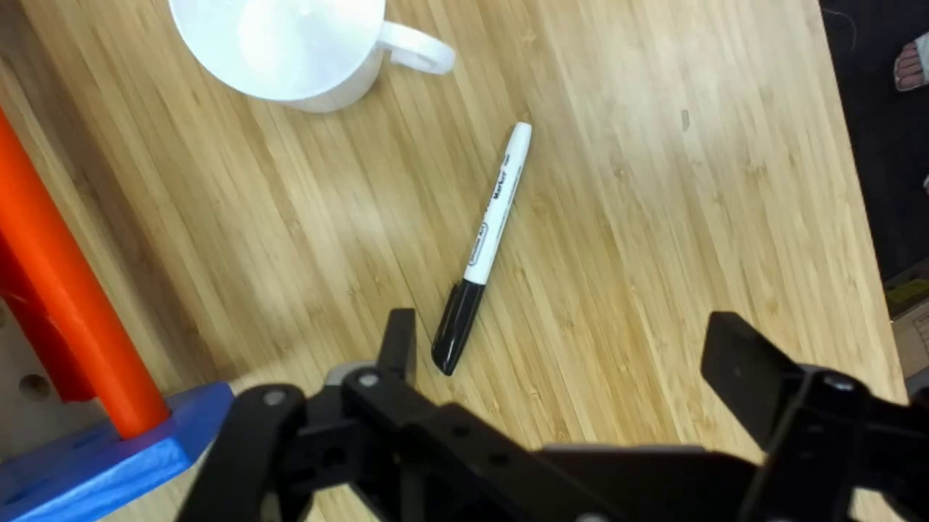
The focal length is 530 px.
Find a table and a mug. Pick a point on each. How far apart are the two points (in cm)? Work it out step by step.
Table: at (653, 218), depth ≈ 29.5 cm
Mug: at (290, 46), depth ≈ 18.6 cm
Difference across the image ≈ 17.3 cm
Depth difference = 29.5 - 18.6 = 10.9 cm
Total distance = √(difference across the image² + depth difference²) = √(17.3² + 10.9²) = 20.4 cm
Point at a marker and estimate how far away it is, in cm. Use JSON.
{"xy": [483, 247], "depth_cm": 27.7}
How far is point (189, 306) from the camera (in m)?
0.276
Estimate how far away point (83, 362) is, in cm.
20.8
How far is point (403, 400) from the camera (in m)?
0.108
